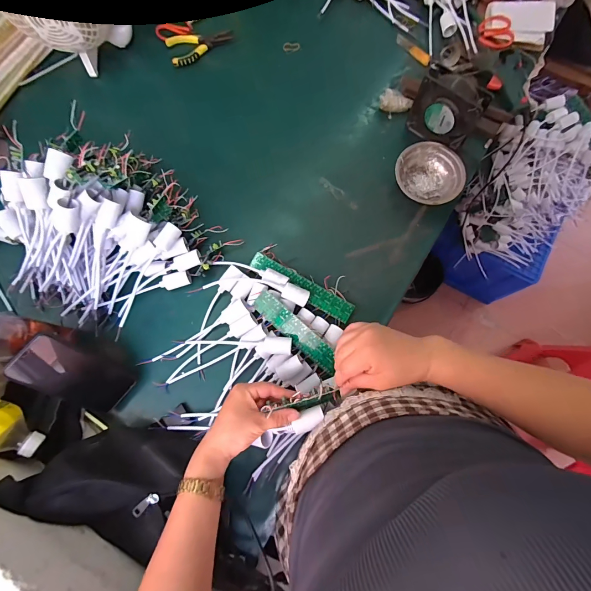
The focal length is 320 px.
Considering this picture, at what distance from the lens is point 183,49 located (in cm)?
71.3

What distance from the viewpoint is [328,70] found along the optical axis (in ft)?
2.45

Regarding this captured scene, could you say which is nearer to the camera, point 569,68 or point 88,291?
point 88,291

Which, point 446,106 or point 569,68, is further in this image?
point 569,68

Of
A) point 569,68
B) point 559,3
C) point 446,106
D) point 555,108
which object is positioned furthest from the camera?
point 569,68

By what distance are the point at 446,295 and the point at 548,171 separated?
545 millimetres

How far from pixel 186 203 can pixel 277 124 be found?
323 millimetres

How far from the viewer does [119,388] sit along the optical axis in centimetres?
56.1

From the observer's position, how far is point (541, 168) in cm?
90.3

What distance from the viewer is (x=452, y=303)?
1.32 metres

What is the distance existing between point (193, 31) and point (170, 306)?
643mm

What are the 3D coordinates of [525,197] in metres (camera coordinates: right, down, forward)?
(0.683, -0.290, 0.936)

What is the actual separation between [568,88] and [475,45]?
1210mm

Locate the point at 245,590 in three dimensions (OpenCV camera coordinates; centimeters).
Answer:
(-7.3, 43.0, 46.1)

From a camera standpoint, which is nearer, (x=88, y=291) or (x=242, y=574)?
(x=242, y=574)

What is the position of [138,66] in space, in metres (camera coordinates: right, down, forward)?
(-0.362, -0.528, 0.729)

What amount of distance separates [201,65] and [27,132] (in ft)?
1.31

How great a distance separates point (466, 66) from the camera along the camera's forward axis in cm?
67.9

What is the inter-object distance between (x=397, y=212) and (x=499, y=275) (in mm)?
694

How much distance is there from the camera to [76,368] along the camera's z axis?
0.49 metres

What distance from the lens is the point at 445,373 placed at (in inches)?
14.07

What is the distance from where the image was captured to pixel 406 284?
0.58 metres

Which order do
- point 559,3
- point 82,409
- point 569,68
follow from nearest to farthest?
1. point 82,409
2. point 559,3
3. point 569,68
